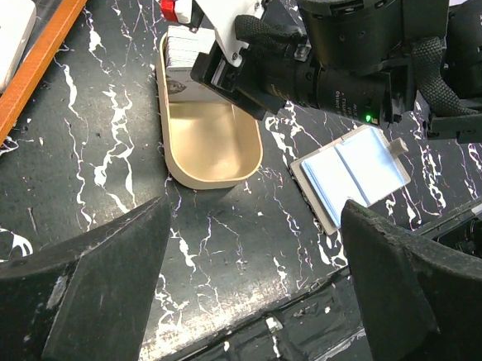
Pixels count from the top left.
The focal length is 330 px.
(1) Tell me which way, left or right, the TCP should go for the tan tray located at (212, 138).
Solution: Going by the photo, left.
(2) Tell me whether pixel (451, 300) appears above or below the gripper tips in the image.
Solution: Pixel (451, 300) appears below the gripper tips in the image.
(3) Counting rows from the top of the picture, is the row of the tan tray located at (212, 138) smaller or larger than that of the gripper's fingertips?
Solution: The row number is smaller for the tan tray located at (212, 138).
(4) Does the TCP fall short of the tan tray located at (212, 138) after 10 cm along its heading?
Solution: yep
